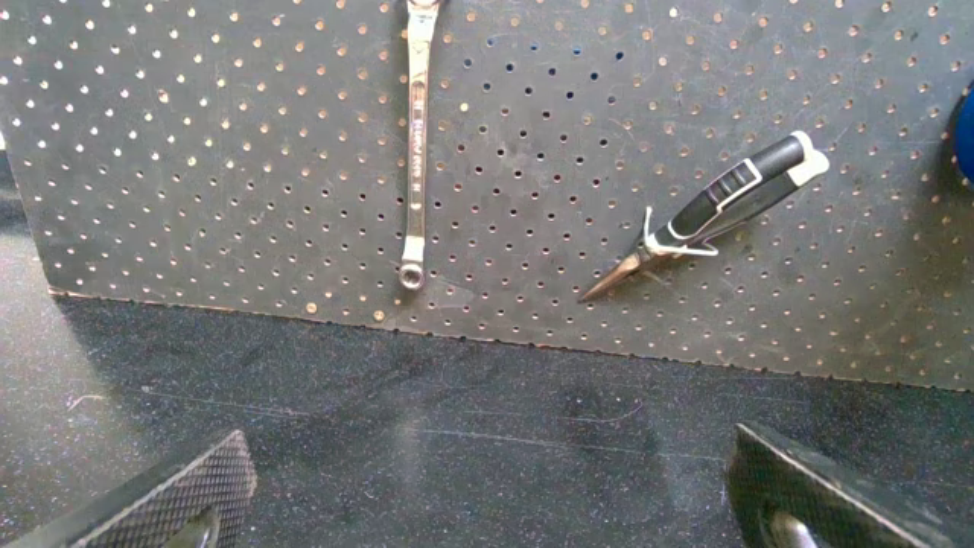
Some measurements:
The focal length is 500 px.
**In 3D, how far are the fingertips from the long silver wrench near (411, 267)? A rough figure will do.**
approximately 25 centimetres

**How far forward is the pegboard near (204, 114), measured from the fingertips along where the gripper points? A rough figure will do.**
approximately 25 centimetres

**Operator here: in the gripper camera, should I jog up or down to aim at the pegboard near (204, 114)?**
up

**how much do we shift the wrist sideways to center the fingers on the pegboard near (204, 114)
A rough figure will do.**
19 centimetres to the left

